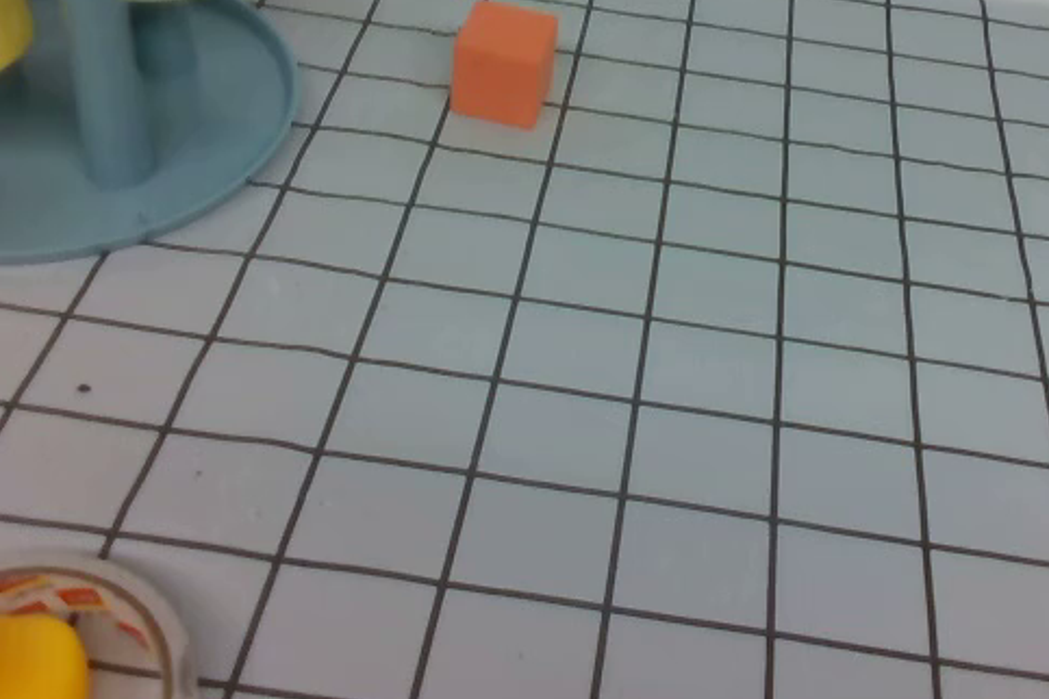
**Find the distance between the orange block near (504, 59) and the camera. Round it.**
54 cm

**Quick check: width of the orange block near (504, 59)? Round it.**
4 cm

